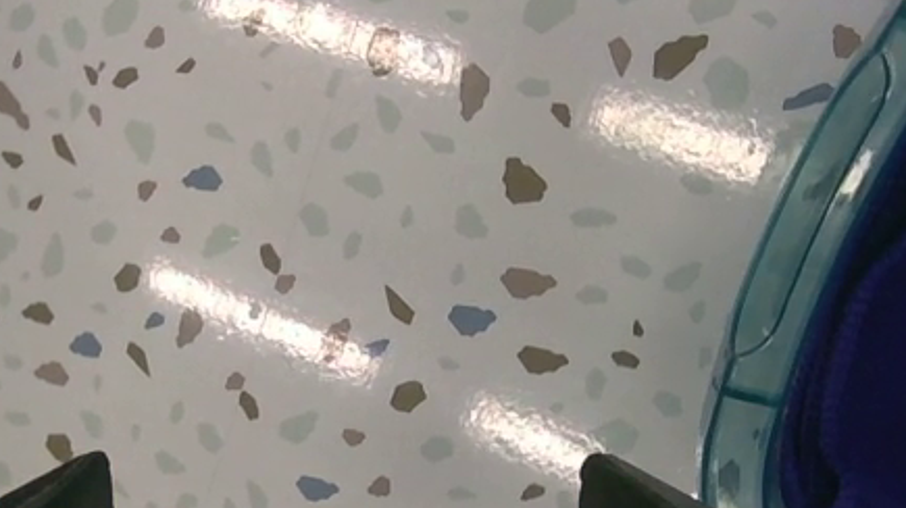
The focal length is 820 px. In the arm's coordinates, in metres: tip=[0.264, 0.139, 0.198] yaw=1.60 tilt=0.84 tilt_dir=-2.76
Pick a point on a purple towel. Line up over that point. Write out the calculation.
Purple towel: pixel (892, 417)
Where the gripper would land: (522, 370)
Error right in the image ≈ 0.120 m
Error up in the image ≈ -0.008 m
Image right, in the arm's axes = (cos(yaw), sin(yaw)) = (cos(1.60), sin(1.60)) = (-0.029, 1.000)
Image up, in the arm's axes = (-sin(yaw), cos(yaw)) = (-1.000, -0.029)
Move = error right × image right + error up × image up = 0.120 × (-0.029, 1.000) + (-0.008) × (-1.000, -0.029) = (0.005, 0.120) m
Goal = tip + move = (0.264, 0.139) + (0.005, 0.120) = (0.269, 0.259) m
Distance to move = √(0.005² + 0.120²) = 0.120 m
Lined up before the move (within 0.02 m)? 0.120 ≥ 0.02, so no
